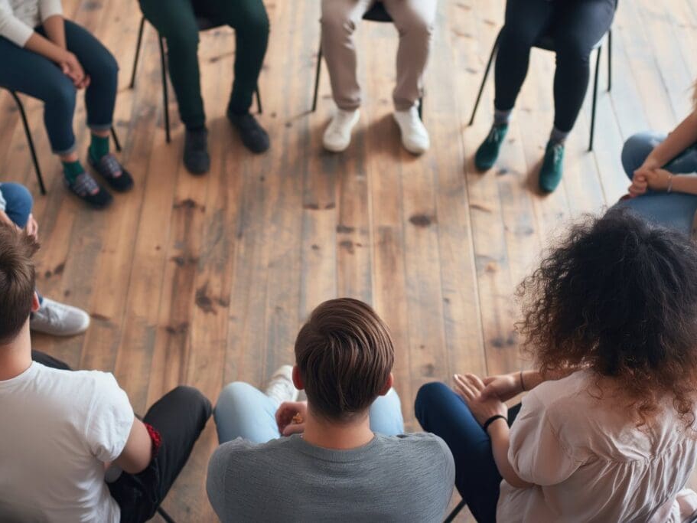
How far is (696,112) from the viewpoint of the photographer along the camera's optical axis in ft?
6.35

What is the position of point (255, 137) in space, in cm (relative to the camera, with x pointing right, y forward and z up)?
(-36, 265, 47)

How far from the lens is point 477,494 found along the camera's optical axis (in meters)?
1.47

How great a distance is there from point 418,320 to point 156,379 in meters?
0.83

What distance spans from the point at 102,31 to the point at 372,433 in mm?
2578

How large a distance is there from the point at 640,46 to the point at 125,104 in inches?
89.7

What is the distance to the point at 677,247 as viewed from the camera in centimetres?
113

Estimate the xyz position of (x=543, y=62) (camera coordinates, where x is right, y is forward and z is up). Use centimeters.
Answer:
(86, 304, 88)

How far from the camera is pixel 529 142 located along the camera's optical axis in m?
2.74

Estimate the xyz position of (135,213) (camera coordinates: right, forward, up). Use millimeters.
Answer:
(-755, 2456, 171)

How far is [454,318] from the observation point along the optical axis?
223cm

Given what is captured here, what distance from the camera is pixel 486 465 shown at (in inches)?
58.3

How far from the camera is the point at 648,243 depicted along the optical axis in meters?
1.12

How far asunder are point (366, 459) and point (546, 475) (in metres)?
0.34

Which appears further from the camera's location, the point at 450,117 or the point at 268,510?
the point at 450,117

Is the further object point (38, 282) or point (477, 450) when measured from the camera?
point (38, 282)

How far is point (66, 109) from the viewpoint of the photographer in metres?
2.24

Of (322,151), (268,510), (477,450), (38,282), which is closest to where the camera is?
(268,510)

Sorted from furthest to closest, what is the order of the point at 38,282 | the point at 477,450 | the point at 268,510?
1. the point at 38,282
2. the point at 477,450
3. the point at 268,510

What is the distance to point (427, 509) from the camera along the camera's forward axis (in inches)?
43.9

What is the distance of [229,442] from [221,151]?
5.38ft

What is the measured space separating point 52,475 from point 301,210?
145 cm

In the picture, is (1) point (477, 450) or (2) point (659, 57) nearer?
(1) point (477, 450)
